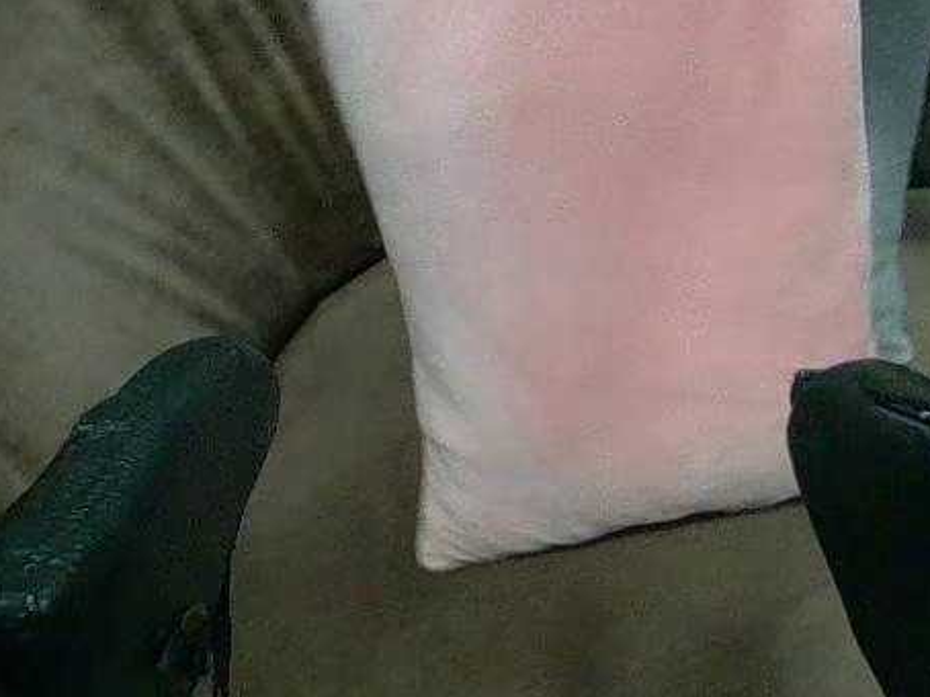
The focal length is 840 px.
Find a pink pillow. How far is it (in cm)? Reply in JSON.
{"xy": [586, 29], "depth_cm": 37.9}
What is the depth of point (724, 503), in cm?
47.5
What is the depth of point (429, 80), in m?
0.397
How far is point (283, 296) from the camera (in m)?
0.679
